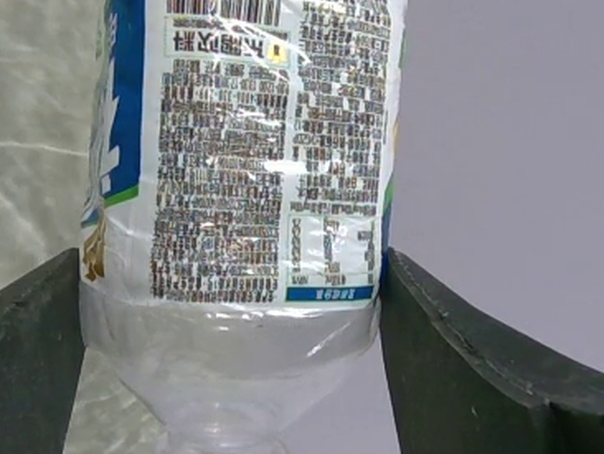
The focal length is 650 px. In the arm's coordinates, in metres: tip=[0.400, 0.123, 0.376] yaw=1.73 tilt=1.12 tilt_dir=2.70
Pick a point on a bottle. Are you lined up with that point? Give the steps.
Bottle: pixel (236, 217)
Spot straight below the gripper: (231, 264)
Offset right in the picture ≈ -0.017 m
Offset up in the picture ≈ 0.013 m
Picture right, in the arm's axes = (cos(yaw), sin(yaw)) = (cos(1.73), sin(1.73)) = (-0.159, 0.987)
Picture up, in the arm's axes = (-sin(yaw), cos(yaw)) = (-0.987, -0.159)
Move = offset right * picture right + offset up * picture up = -0.017 * (-0.159, 0.987) + 0.013 * (-0.987, -0.159) = (-0.010, -0.019) m
Target = tip + move = (0.400, 0.123) + (-0.010, -0.019) = (0.390, 0.104) m
Length of the move = sqrt((-0.010)^2 + (-0.019)^2) = 0.021 m
Lined up (within 0.02 m)? 0.021 >= 0.02, so no
